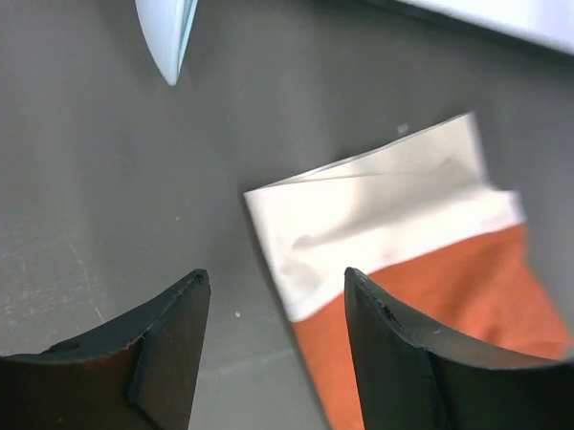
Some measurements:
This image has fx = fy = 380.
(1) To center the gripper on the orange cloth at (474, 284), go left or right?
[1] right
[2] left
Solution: [1]
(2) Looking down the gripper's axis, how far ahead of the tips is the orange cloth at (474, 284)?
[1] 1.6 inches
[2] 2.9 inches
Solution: [1]
